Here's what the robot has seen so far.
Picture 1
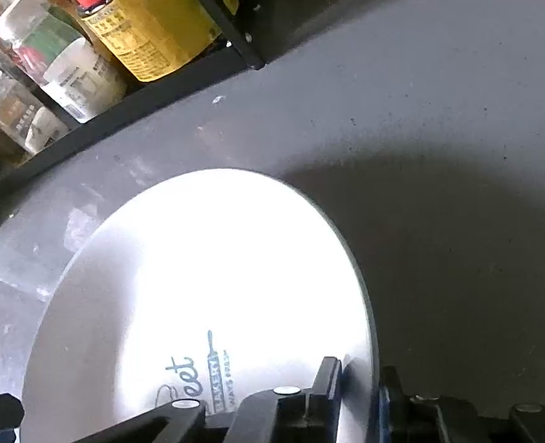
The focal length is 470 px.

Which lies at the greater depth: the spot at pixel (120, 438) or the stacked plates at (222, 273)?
the stacked plates at (222, 273)
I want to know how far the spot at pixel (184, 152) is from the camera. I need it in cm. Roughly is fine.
31 centimetres
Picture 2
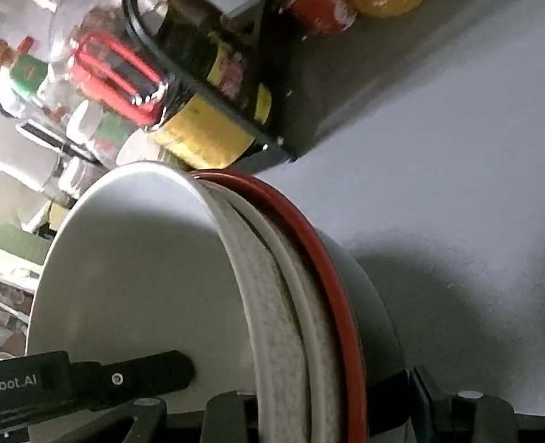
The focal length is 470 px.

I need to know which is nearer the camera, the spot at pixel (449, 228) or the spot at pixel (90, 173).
the spot at pixel (449, 228)
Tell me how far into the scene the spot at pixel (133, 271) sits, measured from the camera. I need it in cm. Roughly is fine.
19 centimetres
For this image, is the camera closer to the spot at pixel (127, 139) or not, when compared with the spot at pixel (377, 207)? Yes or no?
no
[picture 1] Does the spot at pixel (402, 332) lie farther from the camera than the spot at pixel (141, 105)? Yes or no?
no
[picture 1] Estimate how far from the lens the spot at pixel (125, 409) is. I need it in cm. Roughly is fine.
21 centimetres
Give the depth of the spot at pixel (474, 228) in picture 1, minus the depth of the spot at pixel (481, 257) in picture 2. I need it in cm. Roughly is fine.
-7 centimetres
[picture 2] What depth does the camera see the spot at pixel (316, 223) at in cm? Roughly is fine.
35 centimetres
